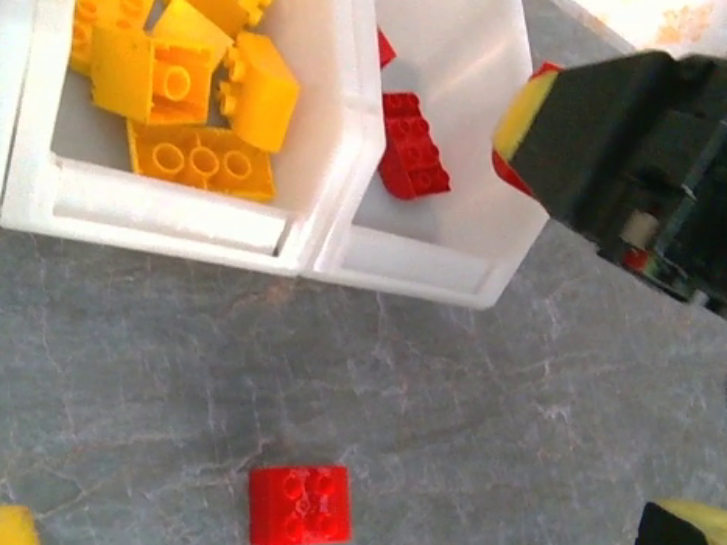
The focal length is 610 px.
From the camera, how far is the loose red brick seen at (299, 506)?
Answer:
about 245 mm
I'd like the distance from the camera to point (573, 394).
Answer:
about 407 mm
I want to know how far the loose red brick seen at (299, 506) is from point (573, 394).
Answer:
about 231 mm
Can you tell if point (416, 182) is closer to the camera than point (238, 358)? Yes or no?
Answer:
no
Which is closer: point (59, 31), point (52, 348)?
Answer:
point (59, 31)
